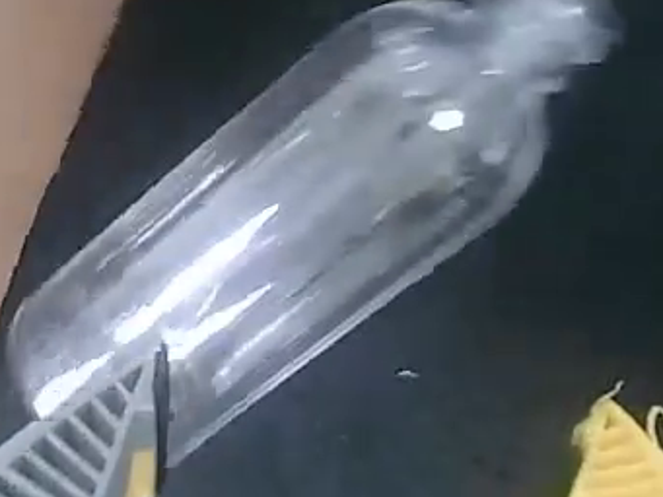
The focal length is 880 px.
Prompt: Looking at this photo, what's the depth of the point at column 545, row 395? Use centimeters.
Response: 17.9 centimeters from the camera.

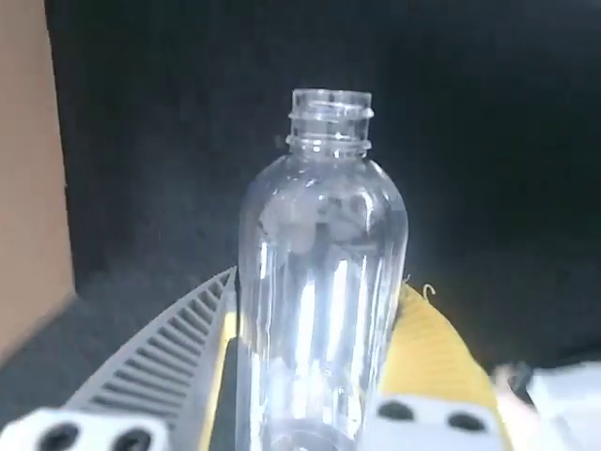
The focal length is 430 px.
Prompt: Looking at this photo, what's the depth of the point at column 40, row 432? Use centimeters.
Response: 6.8 centimeters from the camera.

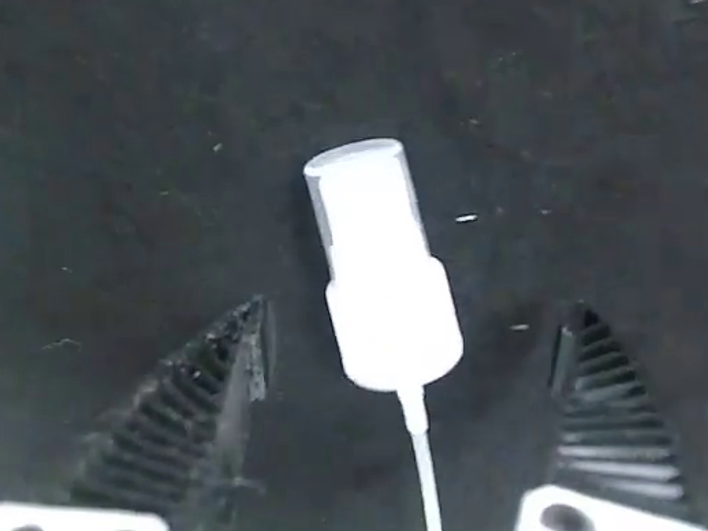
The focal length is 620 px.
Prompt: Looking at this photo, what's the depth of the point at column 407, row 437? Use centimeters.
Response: 14.6 centimeters from the camera.

